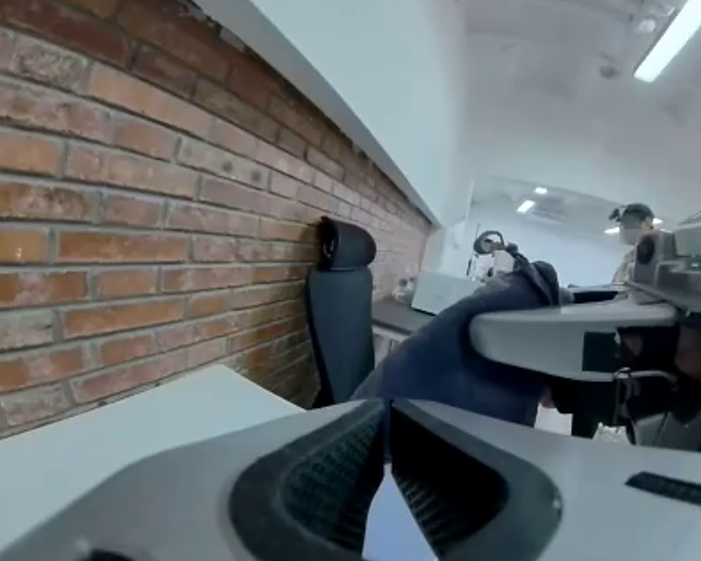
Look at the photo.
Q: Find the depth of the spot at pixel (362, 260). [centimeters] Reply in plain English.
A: Seen from the camera, the spot at pixel (362, 260) lies at a depth of 98.7 centimeters.
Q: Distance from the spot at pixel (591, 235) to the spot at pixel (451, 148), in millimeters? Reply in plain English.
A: The spot at pixel (591, 235) lies at a distance from the spot at pixel (451, 148) of about 3189 millimeters.
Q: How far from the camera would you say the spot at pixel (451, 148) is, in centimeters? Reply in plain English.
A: In camera coordinates, the spot at pixel (451, 148) has a depth of 202.6 centimeters.
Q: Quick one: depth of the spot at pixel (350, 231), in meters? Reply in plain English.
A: From the viewpoint of this photo, the spot at pixel (350, 231) is 0.879 meters away.
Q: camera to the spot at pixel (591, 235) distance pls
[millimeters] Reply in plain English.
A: The spot at pixel (591, 235) is at a depth of 3213 millimeters.
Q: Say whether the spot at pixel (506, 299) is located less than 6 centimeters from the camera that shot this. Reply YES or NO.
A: NO.
